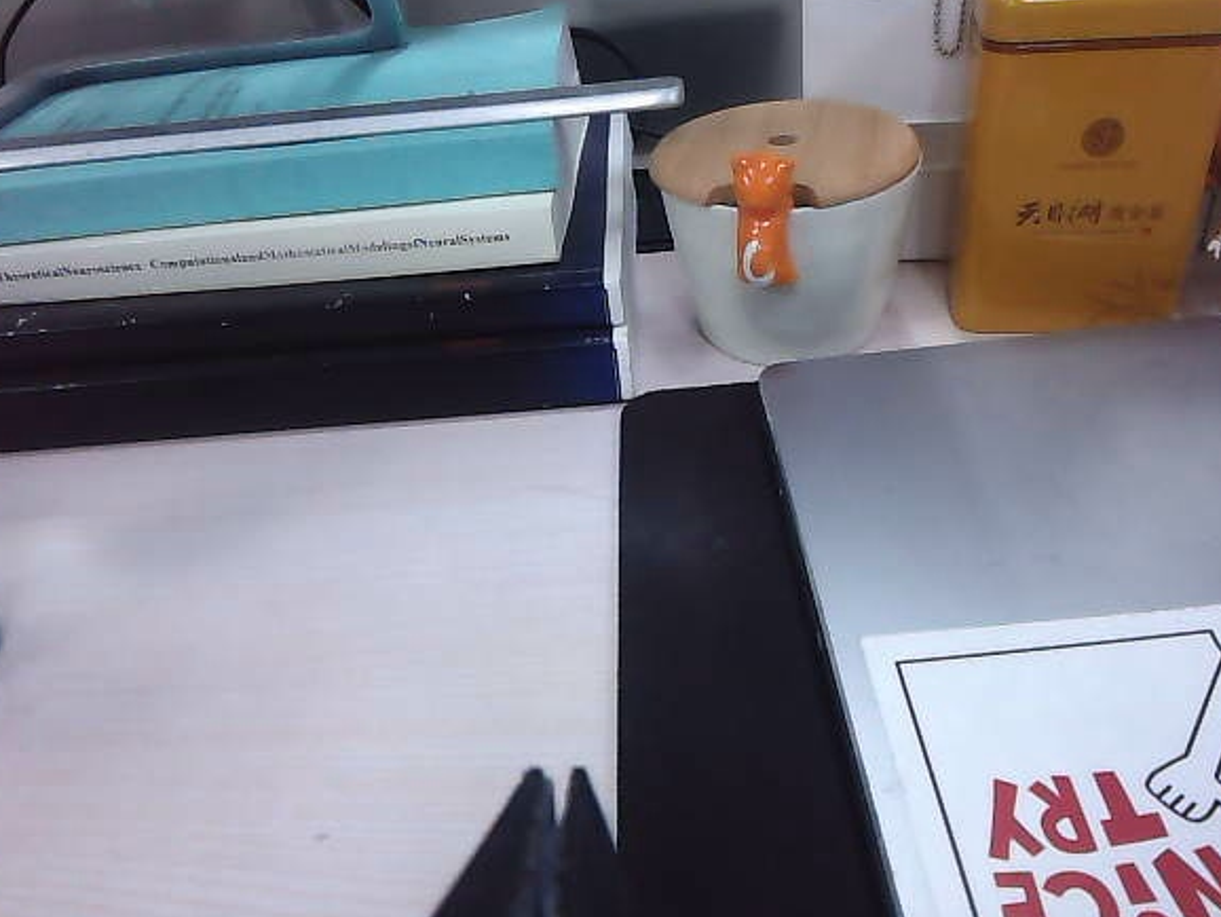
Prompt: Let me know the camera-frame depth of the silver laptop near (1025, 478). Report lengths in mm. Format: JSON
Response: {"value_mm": 299}

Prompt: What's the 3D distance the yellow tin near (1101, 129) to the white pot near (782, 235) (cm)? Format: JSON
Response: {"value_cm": 11.4}

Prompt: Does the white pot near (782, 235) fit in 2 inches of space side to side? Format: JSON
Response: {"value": false}

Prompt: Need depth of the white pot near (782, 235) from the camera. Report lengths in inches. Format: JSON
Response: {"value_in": 13.3}

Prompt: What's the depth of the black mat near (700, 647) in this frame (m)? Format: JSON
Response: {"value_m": 0.279}

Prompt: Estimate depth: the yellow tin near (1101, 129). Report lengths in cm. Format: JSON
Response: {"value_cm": 33.2}

